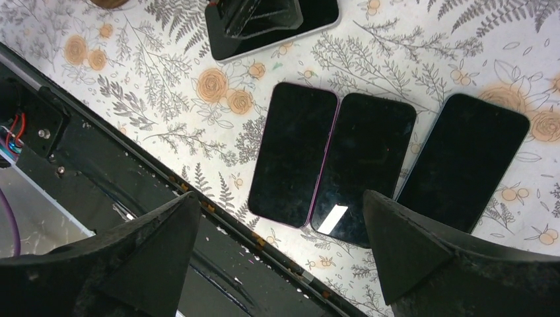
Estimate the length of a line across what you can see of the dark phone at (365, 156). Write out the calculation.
Real span ~ 14.5 cm
Edges: (341, 240), (382, 98)
Span in the image = sqrt((382 - 341)**2 + (240 - 98)**2) = 148 px
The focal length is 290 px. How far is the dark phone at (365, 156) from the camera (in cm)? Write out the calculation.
Depth = focal length * real span / span in the image = 290 * 14.5 / 148 = 28.4 cm
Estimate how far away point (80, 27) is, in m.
0.38
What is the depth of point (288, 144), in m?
0.30
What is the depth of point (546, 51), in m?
0.25
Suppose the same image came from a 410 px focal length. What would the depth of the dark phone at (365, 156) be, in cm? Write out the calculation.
Depth = focal length * real span / span in the image = 410 * 14.5 / 148 = 40.2 cm
